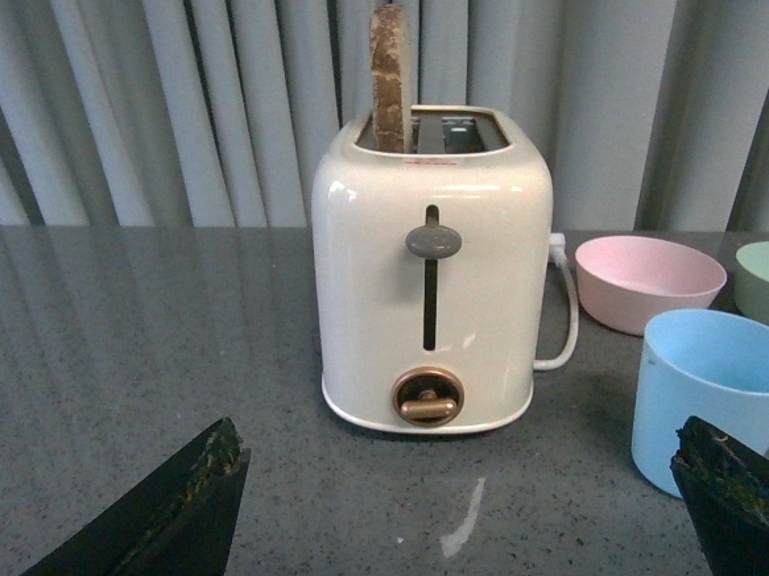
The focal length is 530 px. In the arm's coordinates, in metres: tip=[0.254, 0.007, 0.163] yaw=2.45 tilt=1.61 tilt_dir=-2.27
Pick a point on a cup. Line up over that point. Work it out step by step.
Cup: at (722, 367)
Where the gripper would land: below the image
Error right in the image ~ 0.172 m
Error up in the image ~ 0.163 m
Image right, in the arm's axes = (cos(yaw), sin(yaw)) = (cos(2.45), sin(2.45)) = (-0.770, 0.638)
Image up, in the arm's axes = (-sin(yaw), cos(yaw)) = (-0.638, -0.770)
Move = error right * image right + error up * image up = 0.172 * (-0.770, 0.638) + 0.163 * (-0.638, -0.770) = (-0.236, -0.016) m
Goal = tip + move = (0.254, 0.007) + (-0.236, -0.016) = (0.018, -0.009) m
Length of the move = sqrt((-0.236)**2 + (-0.016)**2) = 0.237 m
Lined up before moving (within 0.02 m)? 0.237 >= 0.02, so no
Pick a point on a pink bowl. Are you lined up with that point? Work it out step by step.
Pink bowl: at (677, 284)
Where the gripper would land: below the image
Error right in the image ~ 0.233 m
Error up in the image ~ 0.332 m
Image right, in the arm's axes = (cos(yaw), sin(yaw)) = (cos(2.45), sin(2.45)) = (-0.770, 0.638)
Image up, in the arm's axes = (-sin(yaw), cos(yaw)) = (-0.638, -0.770)
Move = error right * image right + error up * image up = 0.233 * (-0.770, 0.638) + 0.332 * (-0.638, -0.770) = (-0.391, -0.107) m
Goal = tip + move = (0.254, 0.007) + (-0.391, -0.107) = (-0.137, -0.100) m
Length of the move = sqrt((-0.391)**2 + (-0.107)**2) = 0.405 m
Lined up (within 0.02 m)? 0.405 >= 0.02, so no
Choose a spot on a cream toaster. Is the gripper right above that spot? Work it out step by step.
Cream toaster: at (431, 235)
Where the gripper would land: below the image
Error right in the image ~ 0.005 m
Error up in the image ~ 0.131 m
Image right, in the arm's axes = (cos(yaw), sin(yaw)) = (cos(2.45), sin(2.45)) = (-0.770, 0.638)
Image up, in the arm's axes = (-sin(yaw), cos(yaw)) = (-0.638, -0.770)
Move = error right * image right + error up * image up = 0.005 * (-0.770, 0.638) + 0.131 * (-0.638, -0.770) = (-0.087, -0.098) m
Goal = tip + move = (0.254, 0.007) + (-0.087, -0.098) = (0.167, -0.091) m
Length of the move = sqrt((-0.087)**2 + (-0.098)**2) = 0.131 m
Lined up (within 0.02 m)? 0.131 >= 0.02, so no
